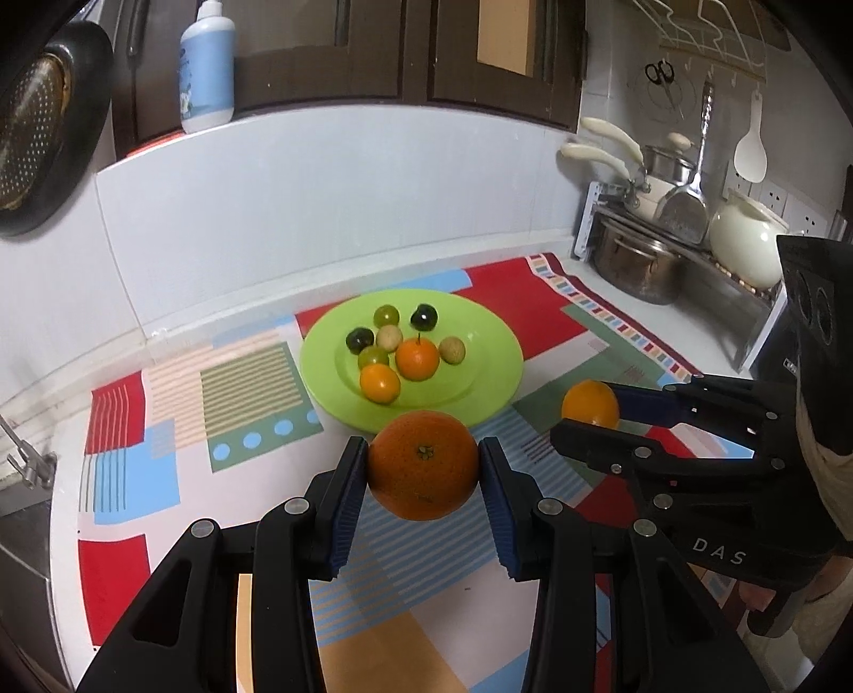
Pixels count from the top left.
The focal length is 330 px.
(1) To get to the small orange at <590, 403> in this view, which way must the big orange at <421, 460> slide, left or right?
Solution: right
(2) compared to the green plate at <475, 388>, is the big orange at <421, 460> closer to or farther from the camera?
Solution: closer
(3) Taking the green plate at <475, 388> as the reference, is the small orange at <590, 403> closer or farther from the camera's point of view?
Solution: closer
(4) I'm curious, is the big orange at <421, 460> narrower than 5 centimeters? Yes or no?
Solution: yes
